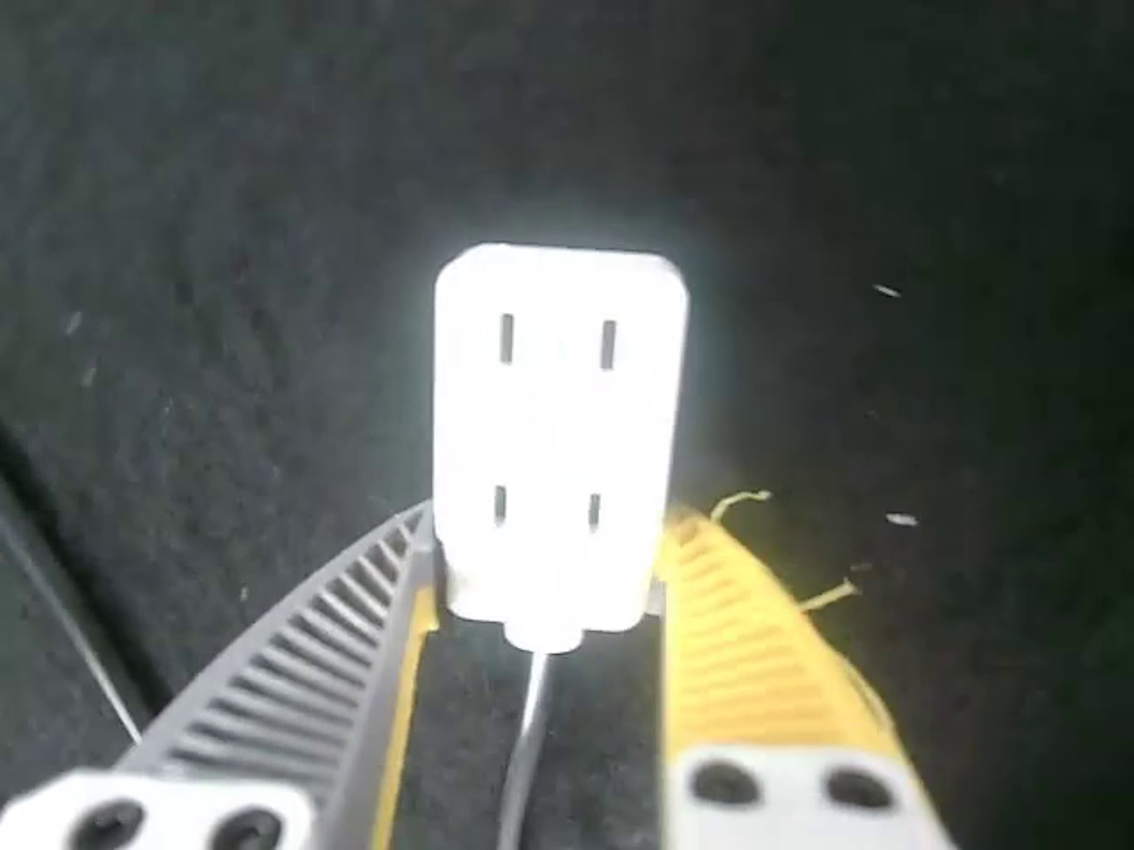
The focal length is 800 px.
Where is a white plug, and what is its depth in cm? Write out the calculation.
Location: (560, 335)
Edges: (435, 442), (669, 457)
Apparent size = sqrt((669 - 435)^2 + (457 - 442)^2) = 234 px
Actual size: about 3.1 cm
Depth = focal length * actual size / apparent size = 800 * 3.1 / 234 = 10.6 cm
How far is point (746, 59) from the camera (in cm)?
10.4
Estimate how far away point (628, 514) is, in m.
0.109
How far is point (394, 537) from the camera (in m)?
0.115
